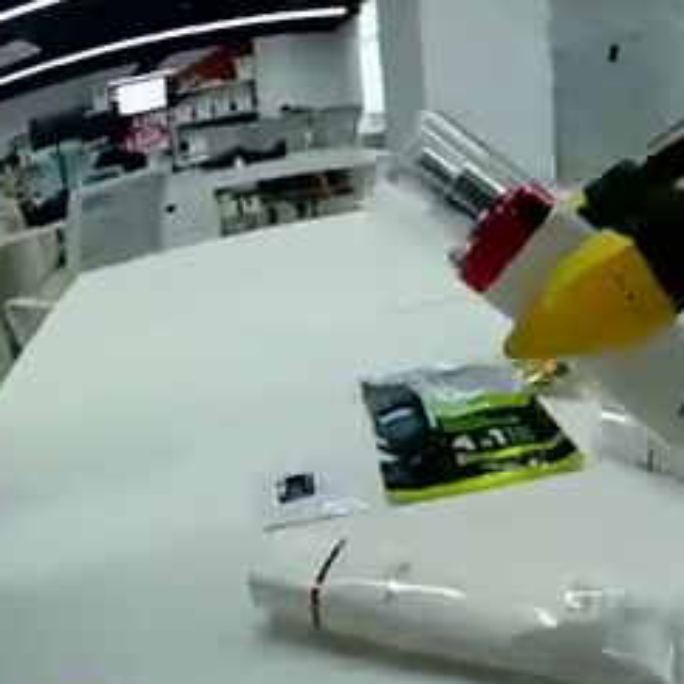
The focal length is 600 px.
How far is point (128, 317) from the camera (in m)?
0.689
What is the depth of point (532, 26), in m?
2.726
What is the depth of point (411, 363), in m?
0.495
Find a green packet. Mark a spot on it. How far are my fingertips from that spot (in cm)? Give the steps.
Where the fingertips would meet: pixel (420, 655), depth ≈ 12.4 cm
Green packet: pixel (462, 428), depth ≈ 39.2 cm
Ahead = object depth - fingertip depth = 39.2 - 12.4 = 26.8 cm
Right of the fingertips ≈ 2.2 cm
Down from the fingertips ≈ -4.8 cm
Distance = √(ahead² + right² + down²) = √(26.8² + 2.2² + (-4.8)²) = 27.3 cm
